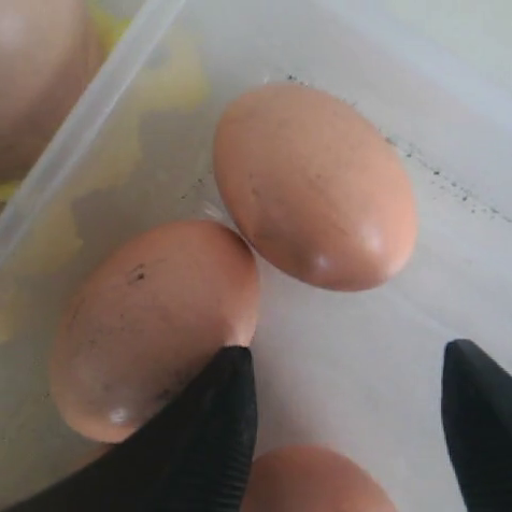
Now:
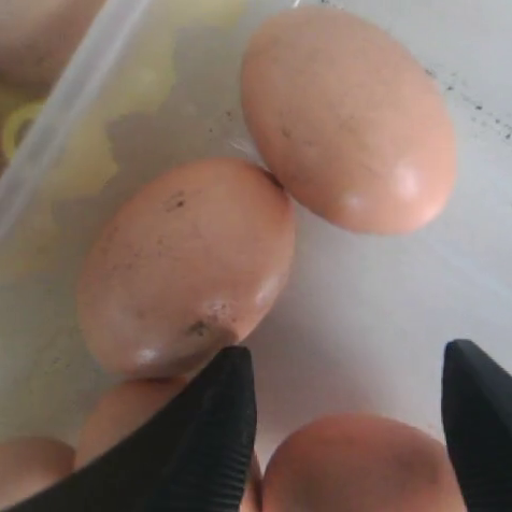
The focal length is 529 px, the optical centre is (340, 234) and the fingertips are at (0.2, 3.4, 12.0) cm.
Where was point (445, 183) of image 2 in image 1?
[409, 240]
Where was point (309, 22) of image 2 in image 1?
[278, 95]
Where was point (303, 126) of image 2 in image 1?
[274, 186]
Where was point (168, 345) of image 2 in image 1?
[138, 411]
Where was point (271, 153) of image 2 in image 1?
[241, 213]
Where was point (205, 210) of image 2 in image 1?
[179, 270]
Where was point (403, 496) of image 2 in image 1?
out of view
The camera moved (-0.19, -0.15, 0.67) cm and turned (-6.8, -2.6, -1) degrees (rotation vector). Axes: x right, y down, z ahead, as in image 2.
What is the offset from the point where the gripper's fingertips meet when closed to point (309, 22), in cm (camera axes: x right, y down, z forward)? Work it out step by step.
Match in image 1: (278, 95)
Lens distortion: small
With the camera's turn undone = (278, 95) rotated by (6.8, 2.6, 1) degrees = (303, 25)
Shift in x = 303 - 309 = -6 px, too small to triangulate
Estimated depth ~ 11.1 cm
Right of the camera = (x - centre x) * depth / focal length = (309 - 340) * 11.1 / 529 = -0.7 cm
Down from the camera = (y - centre y) * depth / focal length = (22 - 234) * 11.1 / 529 = -4.4 cm
From the fingertips = (right, down, depth) - fingertips = (-0.7, -4.4, 11.1) - (0.2, 3.4, 12.0) = (-0.9, -7.8, -0.9) cm
Would closing now pinch that exact spot? no
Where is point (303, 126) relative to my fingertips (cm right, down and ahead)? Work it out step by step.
Match in image 1: (274, 186)
Lens distortion: small
With the camera's turn undone = (274, 186) rotated by (6.8, 2.6, 1) degrees = (299, 121)
Shift in y = 121 - 126 = -5 px, too small to triangulate
Estimated depth ~ 10.9 cm
Right of the camera = (x - centre x) * depth / focal length = (303 - 340) * 10.9 / 529 = -0.8 cm
Down from the camera = (y - centre y) * depth / focal length = (126 - 234) * 10.9 / 529 = -2.2 cm
From the fingertips = (right, down, depth) - fingertips = (-0.8, -2.2, 10.9) - (0.2, 3.4, 12.0) = (-1.0, -5.6, -1.1) cm
Would closing now pinch that exact spot? no
